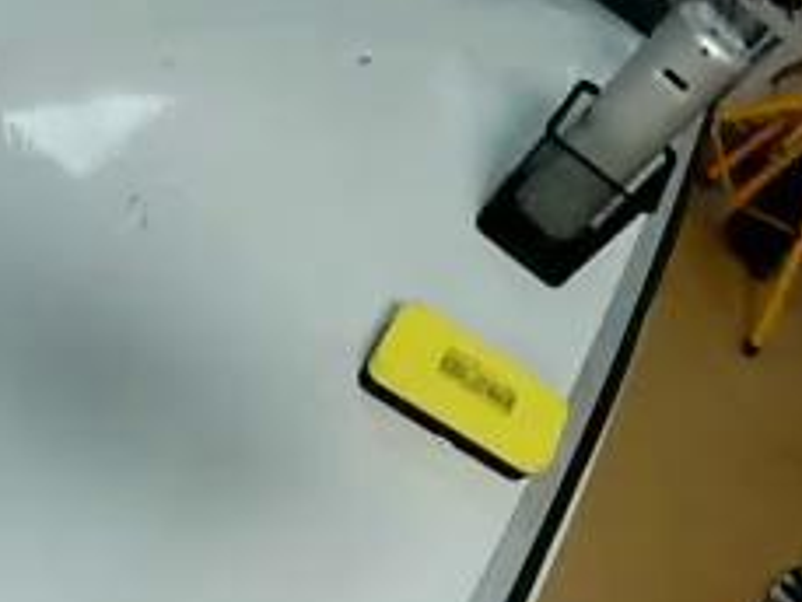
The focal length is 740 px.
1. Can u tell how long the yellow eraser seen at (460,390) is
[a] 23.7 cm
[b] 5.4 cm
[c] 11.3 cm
c
